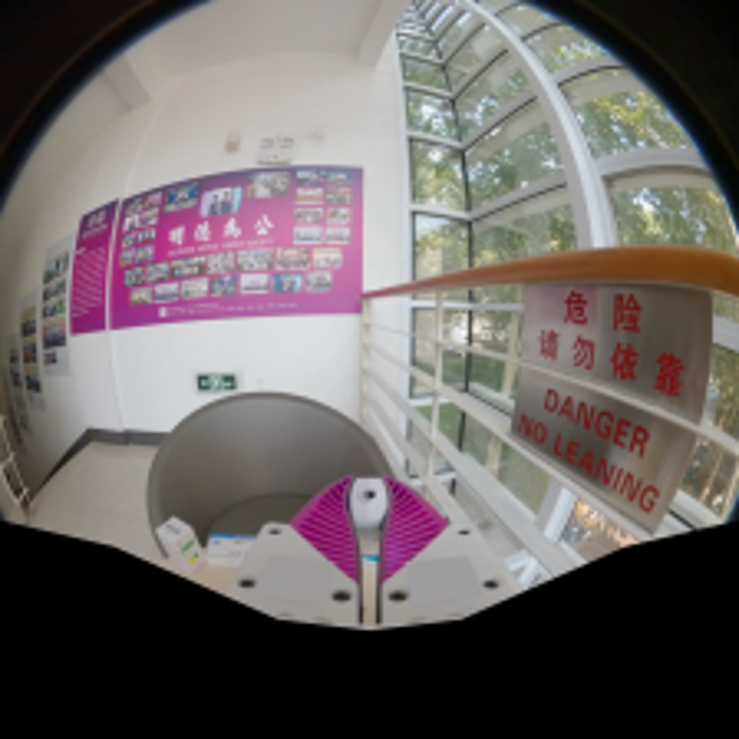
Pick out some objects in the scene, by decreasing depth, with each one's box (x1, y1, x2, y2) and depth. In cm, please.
1. glass window: [409, 142, 465, 211], 207.2 cm
2. green exit sign: [198, 373, 238, 393], 198.0 cm
3. purple wall poster: [112, 165, 363, 330], 184.9 cm
4. glass window: [462, 416, 548, 511], 177.3 cm
5. glass window: [465, 106, 561, 208], 141.5 cm
6. gray trash bin: [148, 393, 393, 544], 89.6 cm
7. white small box: [155, 518, 205, 574], 25.6 cm

